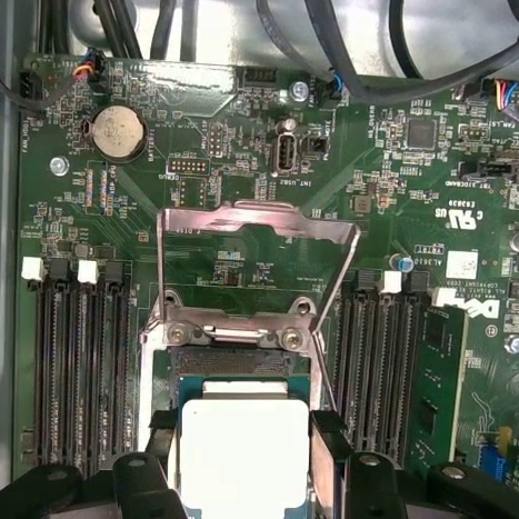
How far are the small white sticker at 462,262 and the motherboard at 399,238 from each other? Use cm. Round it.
approximately 3 cm

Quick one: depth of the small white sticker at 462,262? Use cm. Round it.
approximately 19 cm

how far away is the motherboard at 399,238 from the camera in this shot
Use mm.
approximately 184 mm

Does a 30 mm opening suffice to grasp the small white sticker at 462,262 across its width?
yes

